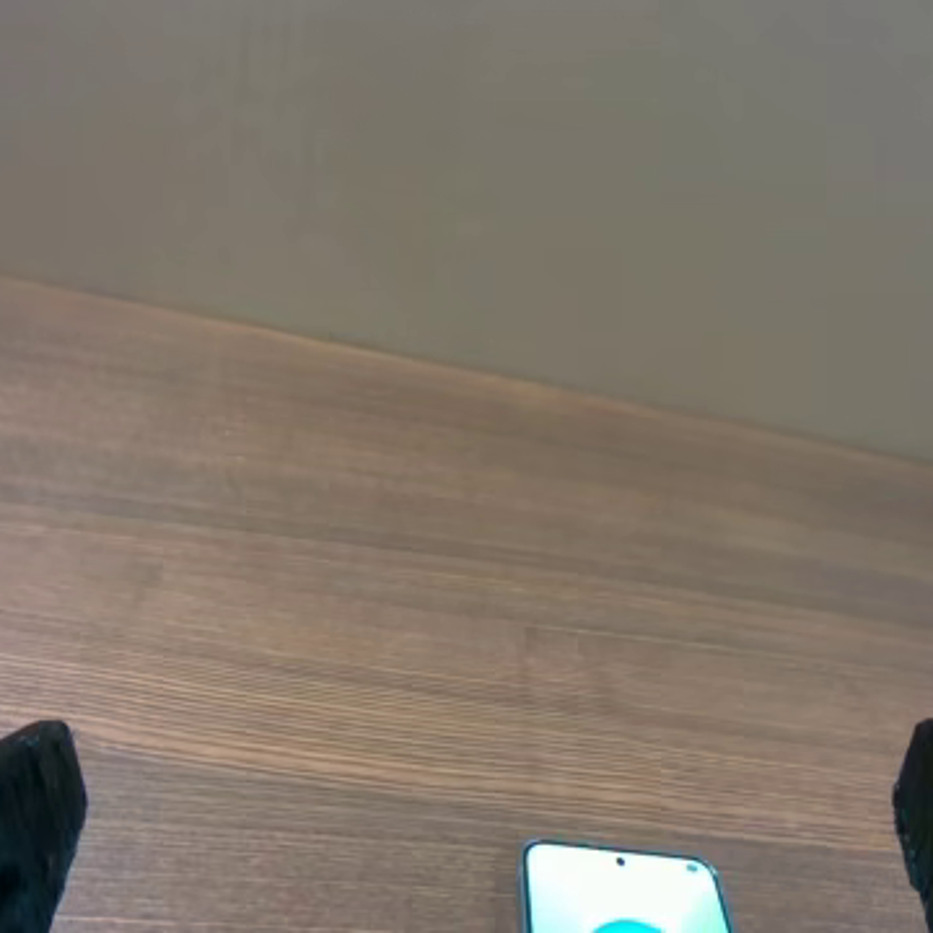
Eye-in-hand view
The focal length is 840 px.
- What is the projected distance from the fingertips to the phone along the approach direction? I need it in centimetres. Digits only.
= 11.3
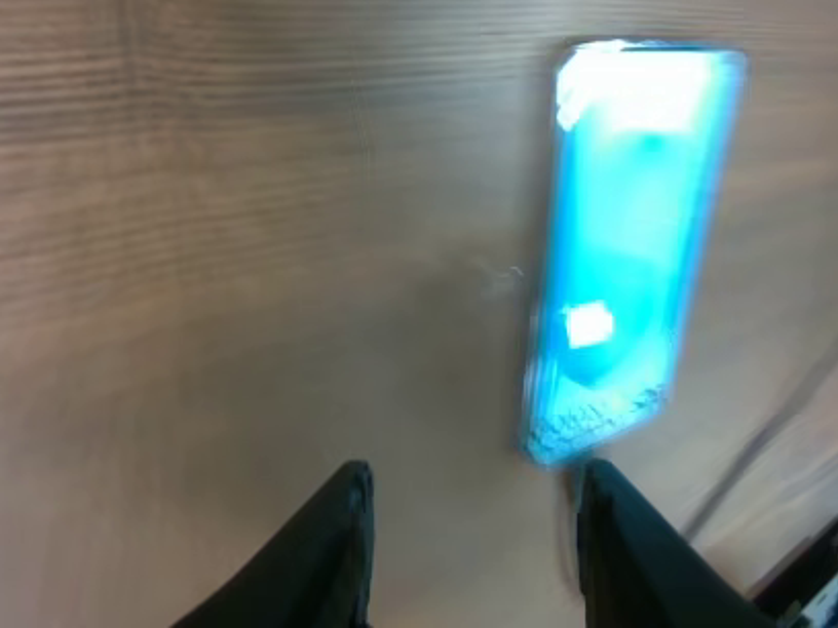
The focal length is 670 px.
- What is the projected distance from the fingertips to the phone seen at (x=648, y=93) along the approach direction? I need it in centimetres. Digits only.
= 12.8
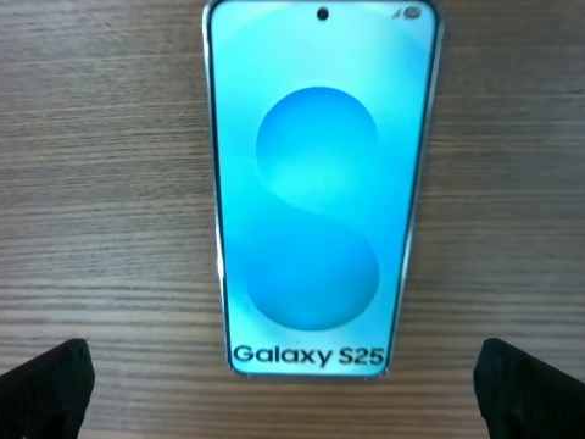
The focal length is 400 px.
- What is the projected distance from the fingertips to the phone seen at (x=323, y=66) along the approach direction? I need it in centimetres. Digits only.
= 5.7
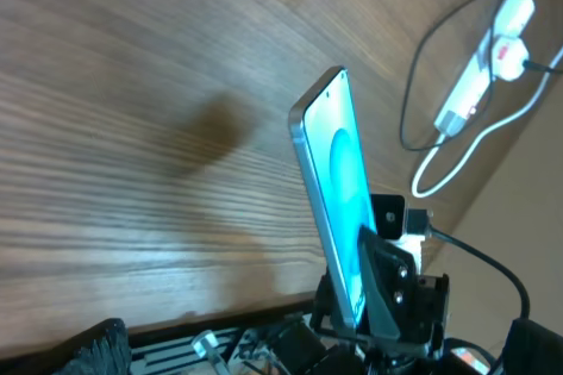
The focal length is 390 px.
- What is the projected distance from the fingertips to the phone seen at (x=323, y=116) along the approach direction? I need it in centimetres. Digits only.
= 11.6
